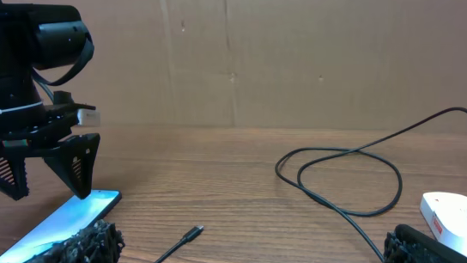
In this image, is the phone less than 620 mm from the tips of the fingers? (Y/N)

Y

